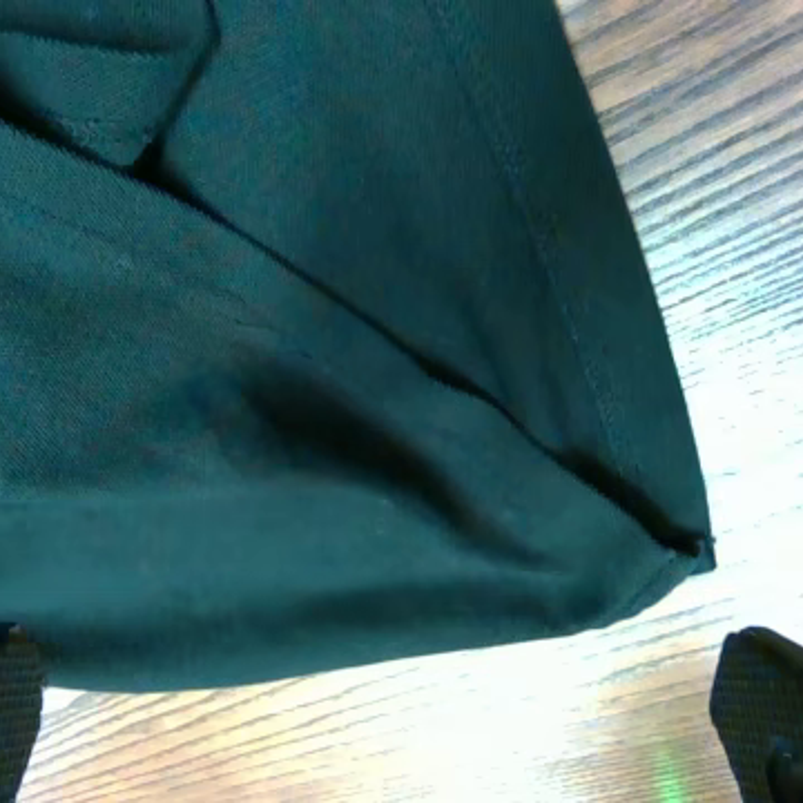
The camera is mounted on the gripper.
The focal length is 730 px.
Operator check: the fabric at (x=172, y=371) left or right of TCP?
That's left.
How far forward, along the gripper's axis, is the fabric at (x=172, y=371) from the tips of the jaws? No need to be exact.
Around 10 cm forward.
